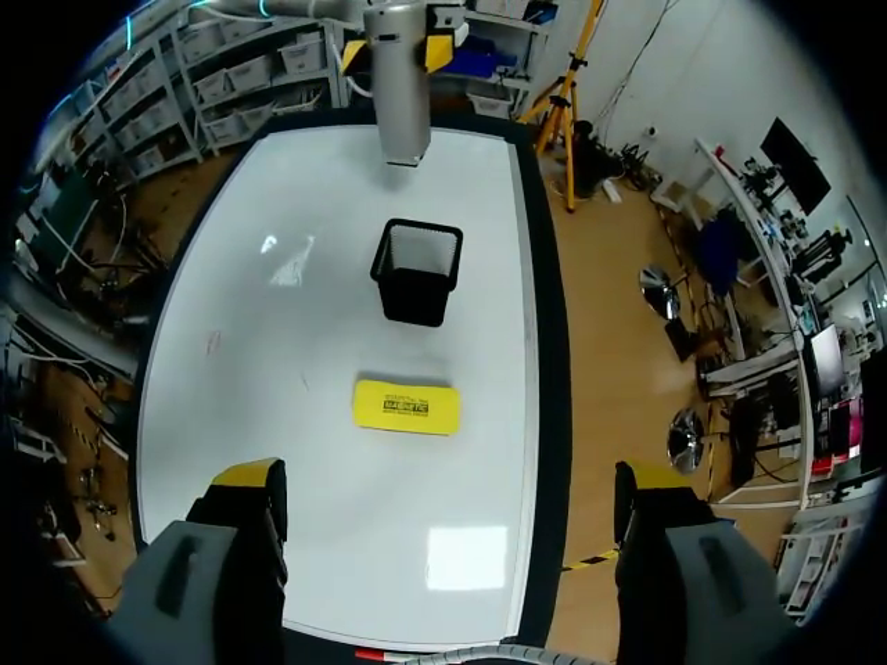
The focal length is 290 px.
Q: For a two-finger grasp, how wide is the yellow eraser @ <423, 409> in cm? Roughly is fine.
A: Roughly 5 centimeters.
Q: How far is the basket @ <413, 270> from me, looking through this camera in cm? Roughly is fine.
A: That's 35 centimeters.
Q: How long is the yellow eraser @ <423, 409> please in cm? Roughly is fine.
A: around 11 centimeters
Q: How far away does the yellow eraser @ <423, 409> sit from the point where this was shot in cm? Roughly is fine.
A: The yellow eraser @ <423, 409> sits about 29 centimeters away.
